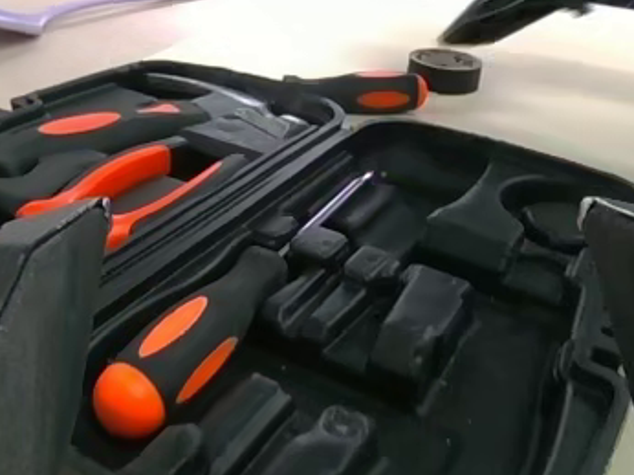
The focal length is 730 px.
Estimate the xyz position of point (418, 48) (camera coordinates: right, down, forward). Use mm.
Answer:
(77, -144, 542)

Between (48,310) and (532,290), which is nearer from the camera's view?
(48,310)

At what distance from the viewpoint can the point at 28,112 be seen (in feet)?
1.080

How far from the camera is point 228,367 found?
8.67 inches

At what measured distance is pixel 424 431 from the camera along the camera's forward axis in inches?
8.23

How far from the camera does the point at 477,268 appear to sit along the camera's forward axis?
0.268m

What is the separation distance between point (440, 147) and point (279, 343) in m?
0.154

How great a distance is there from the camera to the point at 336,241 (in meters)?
0.264

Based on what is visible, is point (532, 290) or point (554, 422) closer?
point (554, 422)

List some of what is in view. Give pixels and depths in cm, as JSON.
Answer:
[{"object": "small dark tape roll", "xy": [444, 68], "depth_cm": 45.9}]

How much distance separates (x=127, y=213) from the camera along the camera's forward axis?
262mm

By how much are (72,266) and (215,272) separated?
0.158 metres

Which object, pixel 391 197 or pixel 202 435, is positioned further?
pixel 391 197

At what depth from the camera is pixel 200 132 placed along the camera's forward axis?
1.078 ft

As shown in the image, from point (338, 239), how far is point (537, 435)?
0.097 m

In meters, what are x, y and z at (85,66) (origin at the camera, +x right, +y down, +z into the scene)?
(-0.154, -0.113, 0.465)

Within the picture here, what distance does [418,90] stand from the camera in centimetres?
42.7
